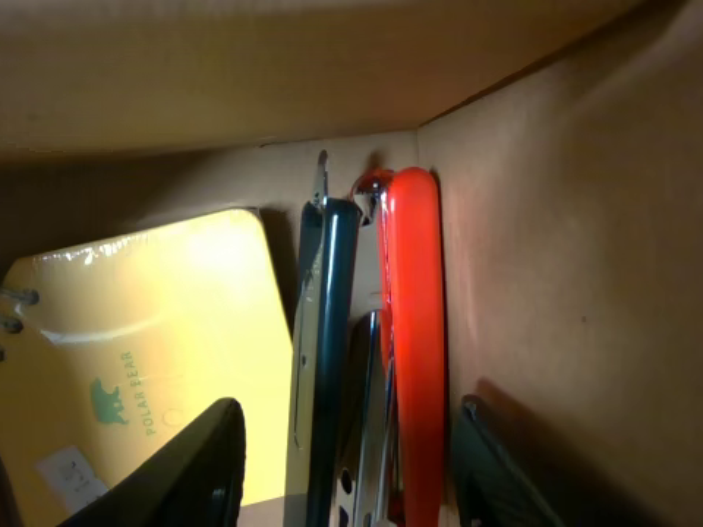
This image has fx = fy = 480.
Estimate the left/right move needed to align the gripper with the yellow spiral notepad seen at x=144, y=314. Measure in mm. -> Taken left-right from the claw, the yellow spiral notepad seen at x=144, y=314 is located 51 millimeters to the left.
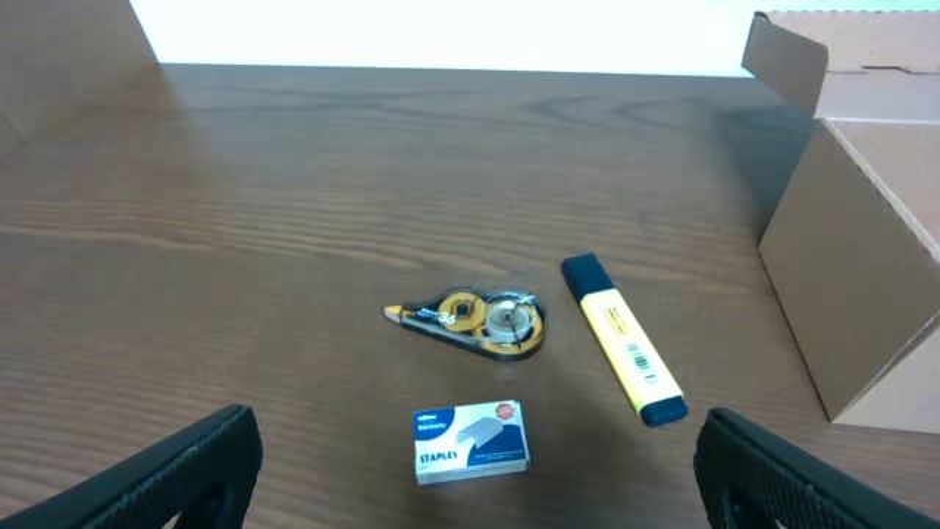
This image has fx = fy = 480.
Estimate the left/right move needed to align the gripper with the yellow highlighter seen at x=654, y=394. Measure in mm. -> Taken left-right from the claw, the yellow highlighter seen at x=654, y=394 is located 91 millimeters to the right.
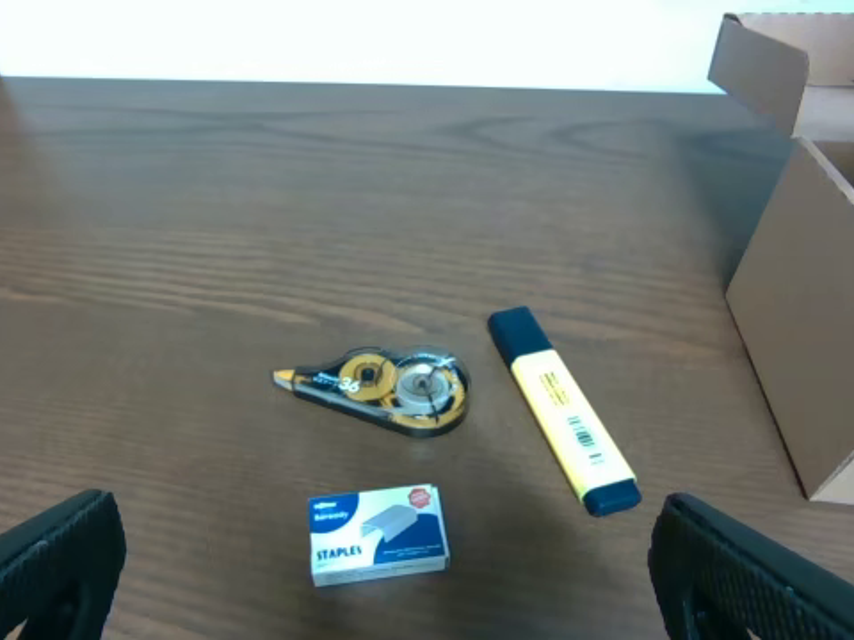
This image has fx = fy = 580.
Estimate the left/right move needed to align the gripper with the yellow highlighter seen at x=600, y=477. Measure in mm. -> Taken left-right from the claw, the yellow highlighter seen at x=600, y=477 is located 91 millimeters to the right.
